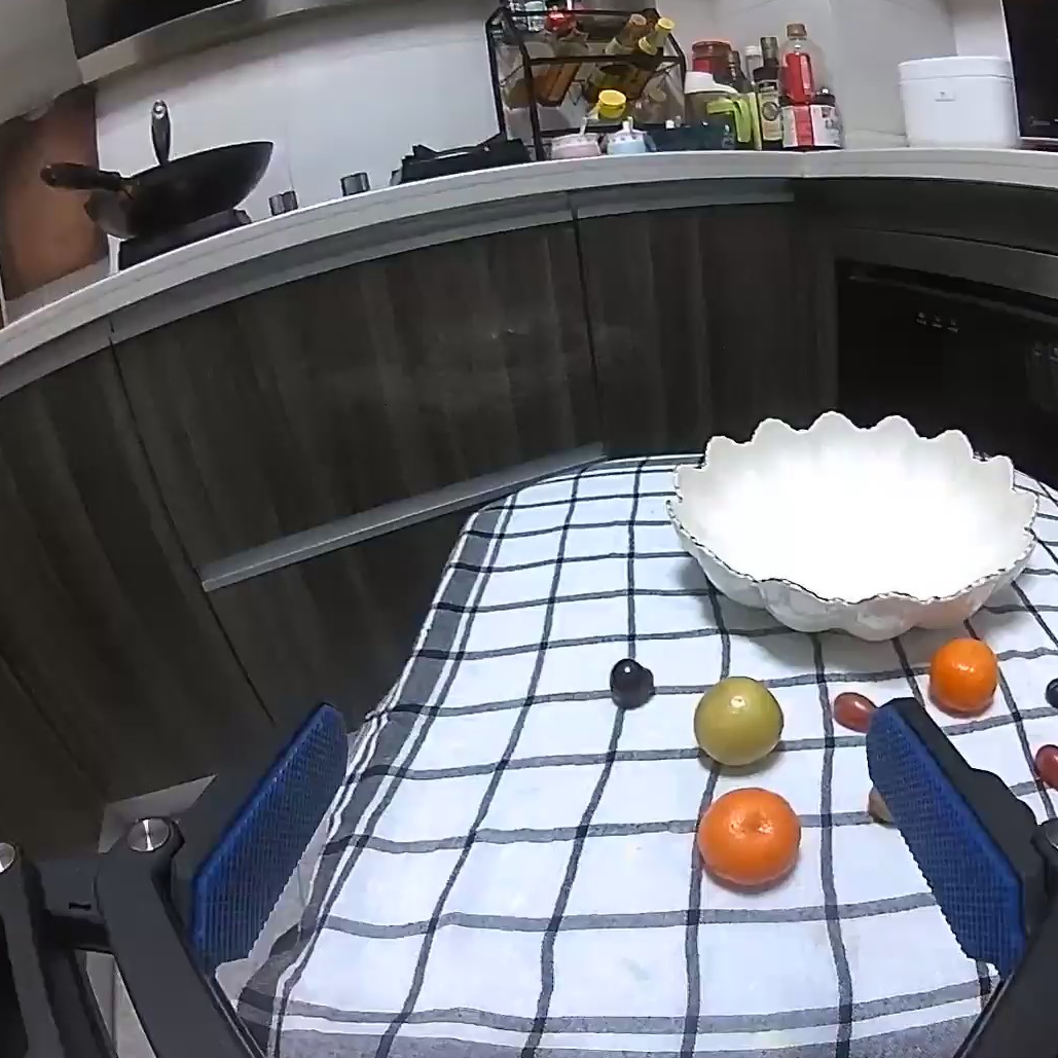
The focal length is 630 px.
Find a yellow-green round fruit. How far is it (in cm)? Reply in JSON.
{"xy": [736, 716], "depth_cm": 30.8}
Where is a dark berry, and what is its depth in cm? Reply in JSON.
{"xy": [627, 684], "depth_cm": 37.1}
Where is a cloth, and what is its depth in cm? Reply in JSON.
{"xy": [513, 944], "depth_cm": 24.0}
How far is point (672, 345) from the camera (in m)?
0.866
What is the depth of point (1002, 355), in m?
0.651
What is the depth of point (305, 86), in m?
0.910
